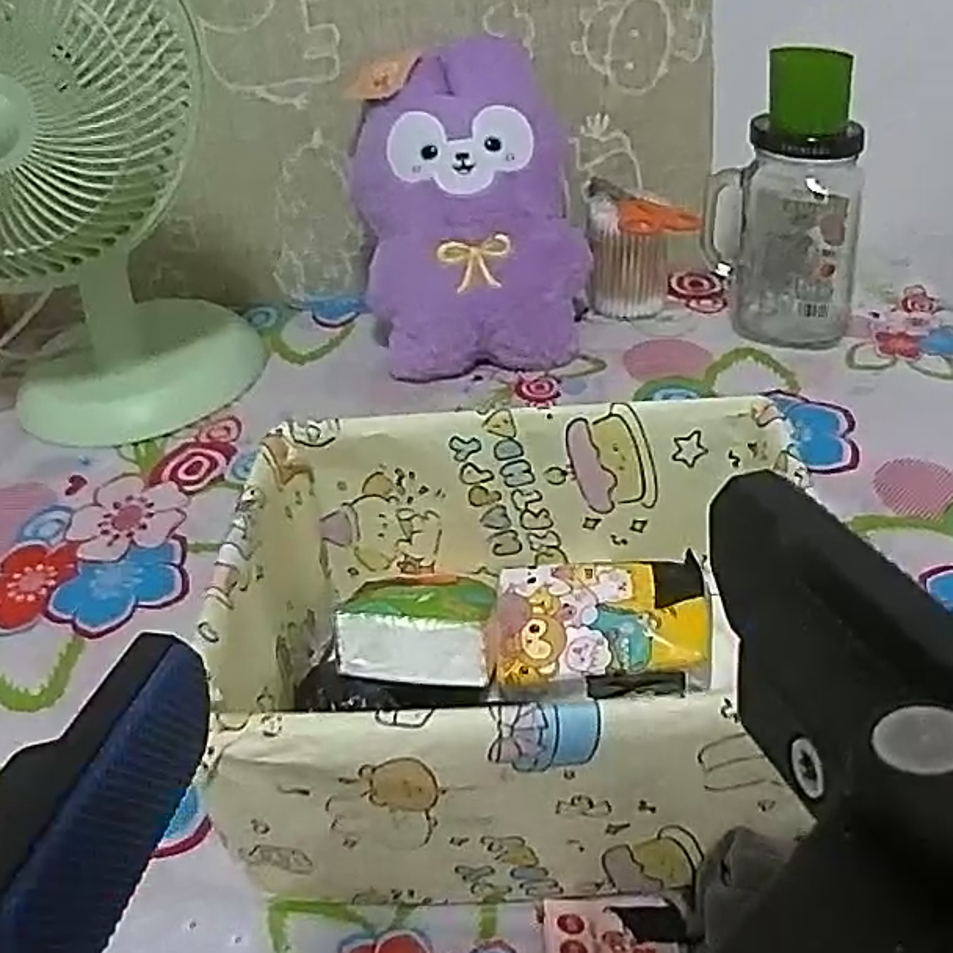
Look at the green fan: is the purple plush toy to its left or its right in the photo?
Right.
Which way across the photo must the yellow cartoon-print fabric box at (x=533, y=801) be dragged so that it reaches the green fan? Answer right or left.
Left.
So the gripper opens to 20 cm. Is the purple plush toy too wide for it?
Nope.
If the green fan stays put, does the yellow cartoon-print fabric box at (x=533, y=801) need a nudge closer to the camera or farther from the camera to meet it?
Farther.
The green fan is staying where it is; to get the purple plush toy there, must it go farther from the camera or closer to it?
Closer.
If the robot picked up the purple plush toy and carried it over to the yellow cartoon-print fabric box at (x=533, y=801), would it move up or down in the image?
Down.
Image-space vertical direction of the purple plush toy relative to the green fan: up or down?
Down.
